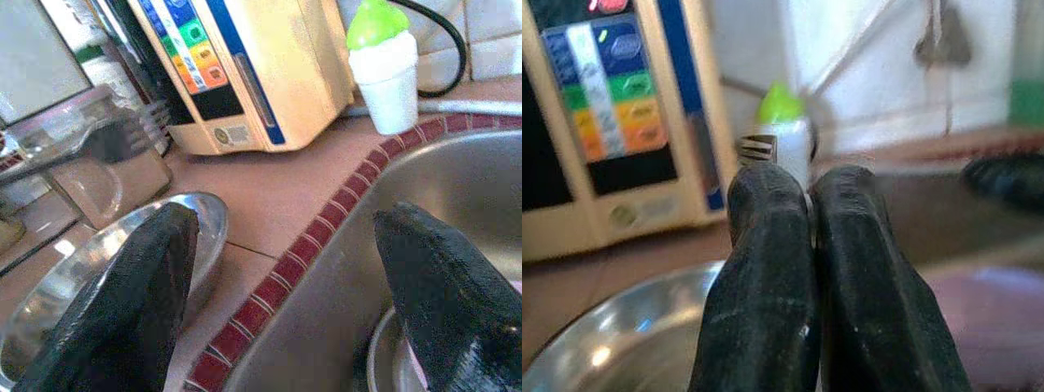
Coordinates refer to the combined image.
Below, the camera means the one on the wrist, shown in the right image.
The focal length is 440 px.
Input: Are the camera and the fork @ [758, 148] more than 20cm apart? Answer yes or no.
Output: yes
Input: Estimate how far from the lens the point at [584, 349] is. Measure in cm. Roughly is fine. Tell me briefly.
Output: Depth: 24cm.
Input: Please compare the point at [812, 33] and the point at [589, 357] and say which is nearer to the camera. Answer in a sentence.
Output: The point at [589, 357] is closest.
Input: For this image, determine the depth of the point at [657, 369]. Measure in cm. Roughly is fine. Answer in a sentence.
Output: I'd say 25cm.
Input: Which sits further from the lens, the point at [660, 301] or the point at [658, 91]? Tell me briefly.
Output: Probably the point at [658, 91].
Input: For this image, determine the depth of the point at [673, 308]. Measure in cm. Roughly is fine. Tell me briefly.
Output: Estimated at 28cm.
Input: How much distance lies between the point at [673, 308] and the fork @ [758, 148], point to point? Measure in cm. Roughly is fine. Tell me briefly.
Output: About 20cm, straight-line.
